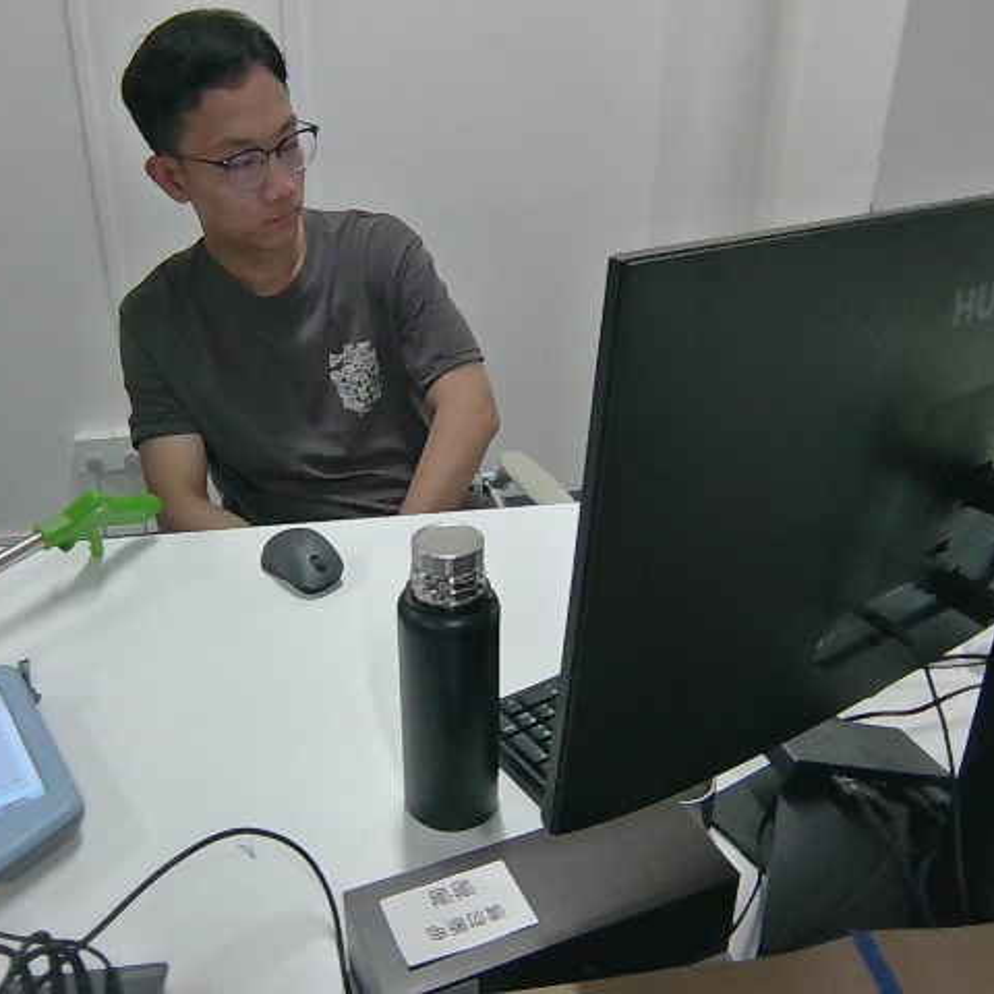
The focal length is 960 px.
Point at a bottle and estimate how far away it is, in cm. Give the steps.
Location: (446, 605)
Edge pixels: (400, 677), (498, 677)
Span in pixels = 498 - 400 = 98 px
Real span ≈ 6.6 cm
Distance from the camera = focal length · real span / span in pixels = 960 · 6.6 / 98 = 64.7 cm
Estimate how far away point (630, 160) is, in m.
2.210
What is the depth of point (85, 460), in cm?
228.6
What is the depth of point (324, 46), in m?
2.017
